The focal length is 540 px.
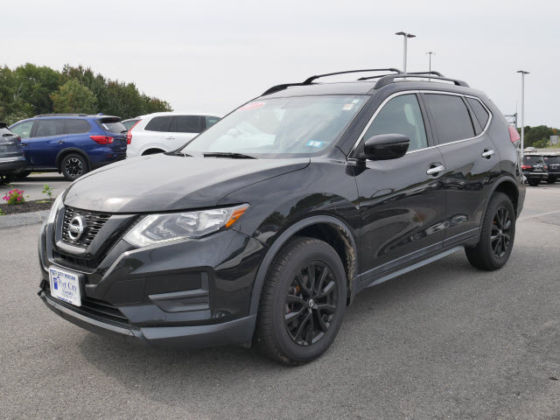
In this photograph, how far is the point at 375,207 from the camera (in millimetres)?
3629

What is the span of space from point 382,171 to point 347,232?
57 cm

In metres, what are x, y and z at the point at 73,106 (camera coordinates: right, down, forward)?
(-24.84, -12.45, 65.38)

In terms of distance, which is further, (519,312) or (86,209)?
(519,312)

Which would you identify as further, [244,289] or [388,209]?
[388,209]

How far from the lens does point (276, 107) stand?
14.1 feet

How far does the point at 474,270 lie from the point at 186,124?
9650 mm

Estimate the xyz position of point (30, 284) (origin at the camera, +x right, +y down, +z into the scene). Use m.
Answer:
(-2.28, 0.68, 4.97)

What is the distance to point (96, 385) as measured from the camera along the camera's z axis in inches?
118

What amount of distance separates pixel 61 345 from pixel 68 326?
1.08 ft

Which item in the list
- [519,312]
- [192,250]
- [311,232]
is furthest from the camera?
[519,312]

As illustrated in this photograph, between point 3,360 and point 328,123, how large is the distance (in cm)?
258

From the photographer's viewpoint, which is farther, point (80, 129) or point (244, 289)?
point (80, 129)

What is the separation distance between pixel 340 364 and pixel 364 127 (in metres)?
1.59

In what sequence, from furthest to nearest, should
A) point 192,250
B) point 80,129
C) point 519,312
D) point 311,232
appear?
1. point 80,129
2. point 519,312
3. point 311,232
4. point 192,250

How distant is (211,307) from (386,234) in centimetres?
149

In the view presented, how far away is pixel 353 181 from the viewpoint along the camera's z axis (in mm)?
3508

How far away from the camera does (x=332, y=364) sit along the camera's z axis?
3.27m

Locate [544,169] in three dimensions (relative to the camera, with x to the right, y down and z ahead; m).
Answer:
(13.87, -2.13, 28.53)

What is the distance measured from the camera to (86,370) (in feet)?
10.5

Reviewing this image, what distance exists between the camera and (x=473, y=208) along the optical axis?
4777 millimetres

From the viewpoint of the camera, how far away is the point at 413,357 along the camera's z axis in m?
3.36

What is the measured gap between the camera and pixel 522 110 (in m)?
61.6
